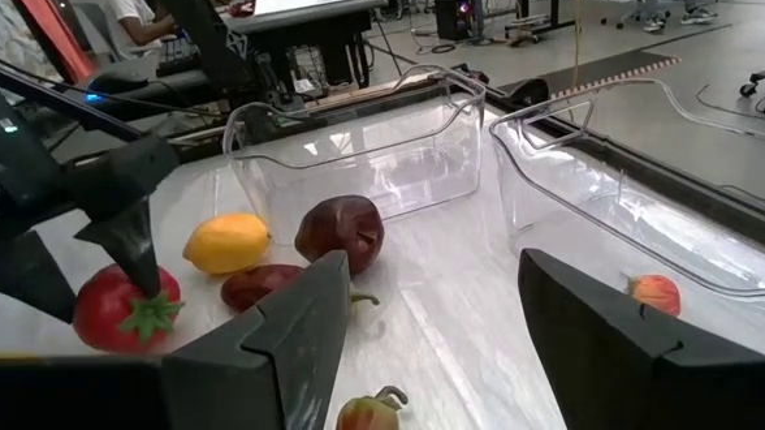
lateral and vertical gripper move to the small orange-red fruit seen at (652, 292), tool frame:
right: 16.6 centimeters, then down: 10.5 centimeters
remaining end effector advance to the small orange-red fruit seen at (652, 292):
15.0 centimeters
